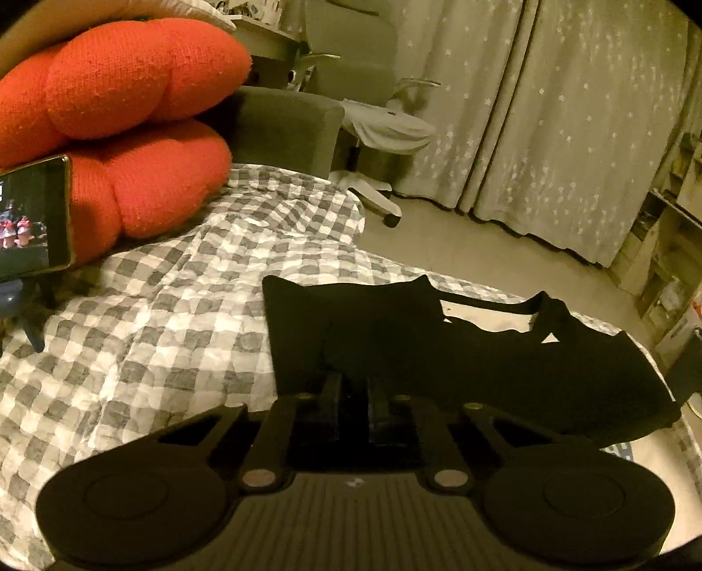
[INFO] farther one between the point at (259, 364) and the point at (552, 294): The point at (552, 294)
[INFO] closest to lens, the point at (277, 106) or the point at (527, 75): The point at (277, 106)
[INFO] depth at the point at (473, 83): 4.4 feet
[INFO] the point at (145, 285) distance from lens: 0.8 feet
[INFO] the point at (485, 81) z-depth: 4.3 feet
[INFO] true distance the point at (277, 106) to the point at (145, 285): 1.1 feet
